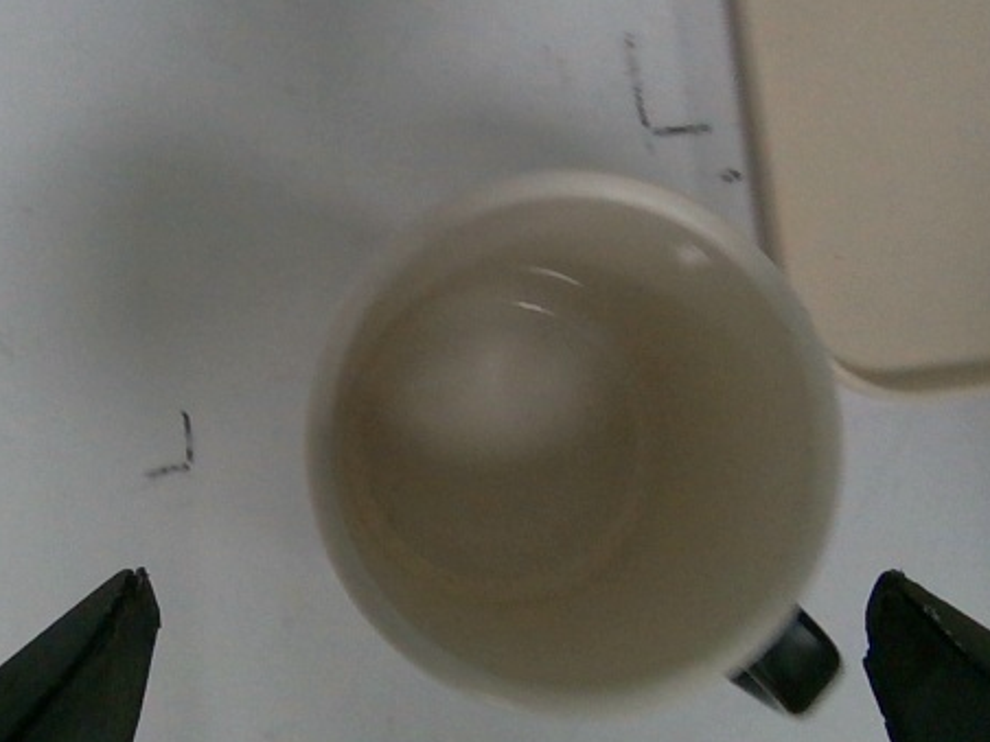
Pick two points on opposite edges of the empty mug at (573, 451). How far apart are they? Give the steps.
Physical size ~ 9.1 cm
Opposite edges: (573, 182), (573, 708)
Apparent size = 708 - 182 = 526 px
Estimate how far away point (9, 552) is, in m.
0.223
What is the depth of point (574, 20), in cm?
24.8
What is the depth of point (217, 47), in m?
0.238
